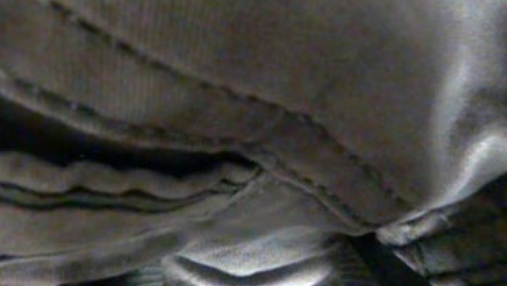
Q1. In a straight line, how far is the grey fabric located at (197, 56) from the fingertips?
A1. 0.050 meters

